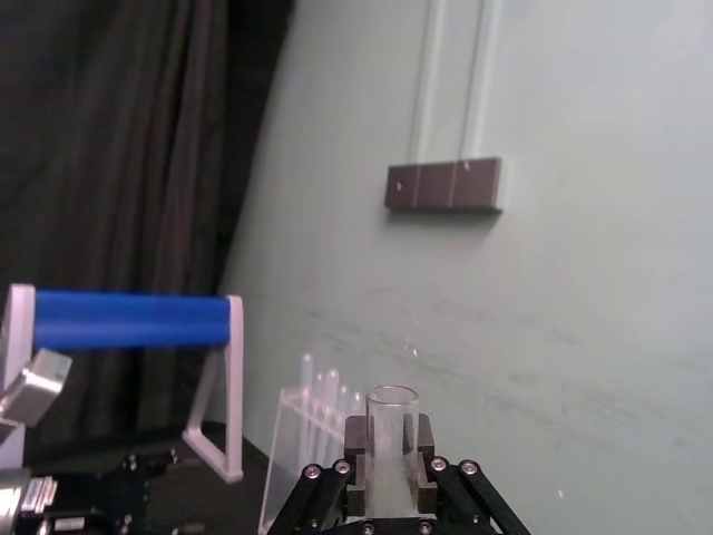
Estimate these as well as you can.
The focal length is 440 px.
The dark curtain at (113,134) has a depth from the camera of 107.2 cm.
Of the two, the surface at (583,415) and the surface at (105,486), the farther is the surface at (583,415).
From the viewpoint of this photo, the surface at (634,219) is 61.6 cm away.
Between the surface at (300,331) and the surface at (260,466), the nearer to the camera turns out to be the surface at (260,466).
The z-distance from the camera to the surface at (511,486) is 71.3 cm.
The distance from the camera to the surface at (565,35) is 71.1 cm.
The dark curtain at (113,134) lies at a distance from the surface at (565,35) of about 101.3 cm.
